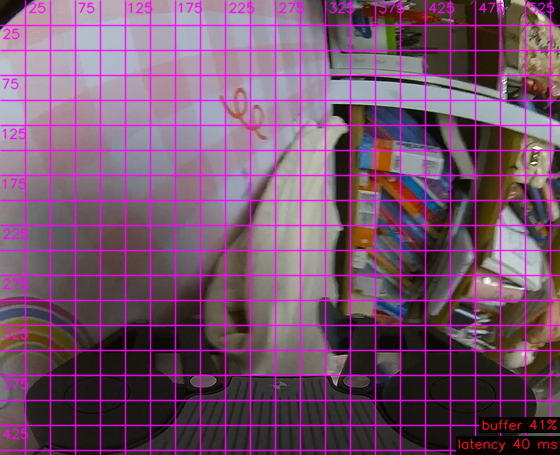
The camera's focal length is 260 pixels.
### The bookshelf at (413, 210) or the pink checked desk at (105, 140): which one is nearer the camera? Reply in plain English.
It's the pink checked desk.

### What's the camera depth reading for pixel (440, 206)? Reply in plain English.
Maybe 18.5 inches.

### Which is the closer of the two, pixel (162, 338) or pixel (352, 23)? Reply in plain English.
Pixel (162, 338) is in front.

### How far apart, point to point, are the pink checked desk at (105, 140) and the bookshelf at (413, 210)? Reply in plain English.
Looks like 21.7 inches.

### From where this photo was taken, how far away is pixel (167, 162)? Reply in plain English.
Roughly 3.9 inches from the viewpoint.

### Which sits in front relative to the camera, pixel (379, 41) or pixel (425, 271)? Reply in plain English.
Pixel (379, 41) is closer to the camera.

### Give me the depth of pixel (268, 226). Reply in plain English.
6.3 inches.

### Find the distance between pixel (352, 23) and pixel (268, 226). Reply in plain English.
roughly 15.0 inches

